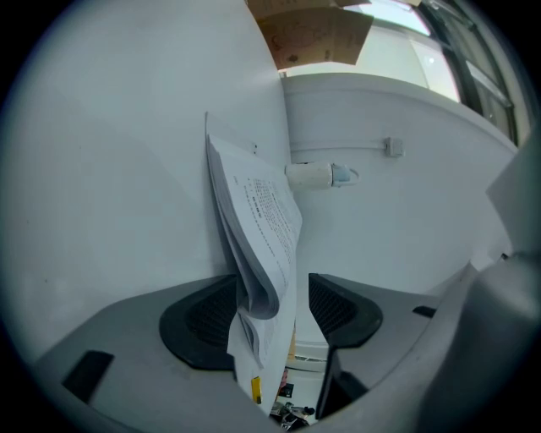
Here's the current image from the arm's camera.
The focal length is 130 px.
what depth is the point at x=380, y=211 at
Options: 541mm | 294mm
541mm
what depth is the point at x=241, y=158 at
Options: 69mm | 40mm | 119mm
119mm
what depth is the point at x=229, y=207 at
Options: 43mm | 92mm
92mm
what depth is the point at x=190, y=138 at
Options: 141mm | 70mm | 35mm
70mm
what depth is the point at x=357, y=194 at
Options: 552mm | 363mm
552mm
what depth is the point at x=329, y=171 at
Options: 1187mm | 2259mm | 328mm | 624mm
328mm
